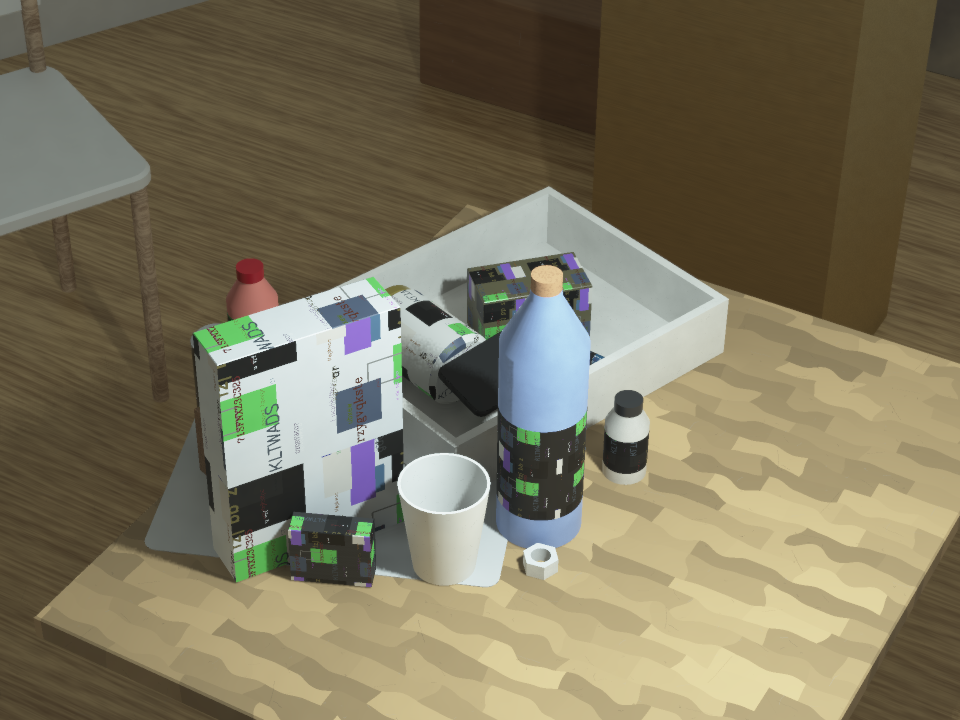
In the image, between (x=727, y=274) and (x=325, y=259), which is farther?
(x=325, y=259)

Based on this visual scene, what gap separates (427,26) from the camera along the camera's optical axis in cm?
429.5

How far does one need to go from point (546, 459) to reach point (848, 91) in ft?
4.167

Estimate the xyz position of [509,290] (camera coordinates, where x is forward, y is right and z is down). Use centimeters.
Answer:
(231.0, 3.3, -7.8)

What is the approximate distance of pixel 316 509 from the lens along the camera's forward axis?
205.1 cm

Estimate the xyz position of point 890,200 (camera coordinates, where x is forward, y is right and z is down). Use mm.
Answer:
(3494, 694, -270)

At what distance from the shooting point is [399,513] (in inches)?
83.25

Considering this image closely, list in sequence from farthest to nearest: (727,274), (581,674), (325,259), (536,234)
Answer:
1. (325,259)
2. (727,274)
3. (536,234)
4. (581,674)

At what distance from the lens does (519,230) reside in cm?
247.4

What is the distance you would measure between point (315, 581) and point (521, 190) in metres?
2.103

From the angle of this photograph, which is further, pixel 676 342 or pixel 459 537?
pixel 676 342

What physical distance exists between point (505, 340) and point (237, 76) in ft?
8.412

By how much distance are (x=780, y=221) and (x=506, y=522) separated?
1.322 m

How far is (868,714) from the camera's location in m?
2.983

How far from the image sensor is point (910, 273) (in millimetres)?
3853

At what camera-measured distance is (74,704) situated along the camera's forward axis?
2.986 m

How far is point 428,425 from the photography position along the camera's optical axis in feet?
6.990

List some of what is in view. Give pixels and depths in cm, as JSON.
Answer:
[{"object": "nut", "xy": [540, 555], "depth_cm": 207.8}, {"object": "bottle", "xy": [626, 439], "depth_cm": 213.7}]
